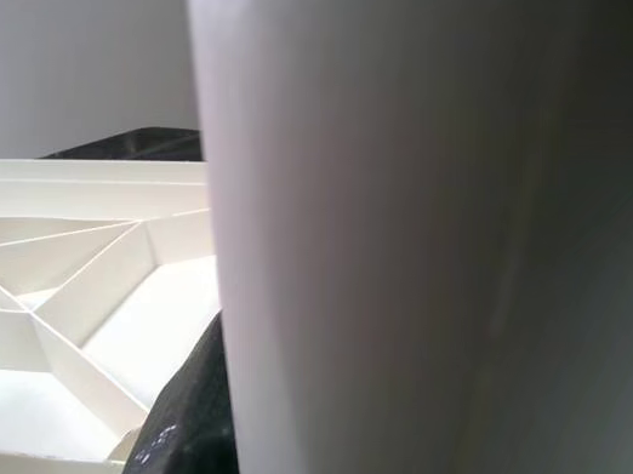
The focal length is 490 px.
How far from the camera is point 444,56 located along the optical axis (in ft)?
0.136

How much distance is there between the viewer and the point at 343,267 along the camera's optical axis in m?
0.050

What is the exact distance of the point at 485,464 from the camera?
0.057 metres

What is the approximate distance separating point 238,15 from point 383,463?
0.168 ft

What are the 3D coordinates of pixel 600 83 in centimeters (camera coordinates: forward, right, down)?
(4.0, 2.4, -1.3)

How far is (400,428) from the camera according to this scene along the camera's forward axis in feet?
0.181

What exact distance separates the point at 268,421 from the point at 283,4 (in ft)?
0.152

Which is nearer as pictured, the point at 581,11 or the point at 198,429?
the point at 581,11

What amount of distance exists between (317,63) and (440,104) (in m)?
0.012

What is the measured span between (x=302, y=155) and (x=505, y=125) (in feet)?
0.062

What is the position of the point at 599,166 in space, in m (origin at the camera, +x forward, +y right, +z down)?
(0.043, 0.025, -0.006)

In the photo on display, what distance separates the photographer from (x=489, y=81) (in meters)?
0.041

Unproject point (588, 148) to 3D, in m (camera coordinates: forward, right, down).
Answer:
(0.042, 0.024, -0.008)

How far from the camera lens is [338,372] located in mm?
54

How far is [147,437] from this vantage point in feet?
0.202

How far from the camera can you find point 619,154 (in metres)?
0.042

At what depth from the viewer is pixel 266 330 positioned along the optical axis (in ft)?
0.187

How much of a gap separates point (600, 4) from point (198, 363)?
0.060 metres
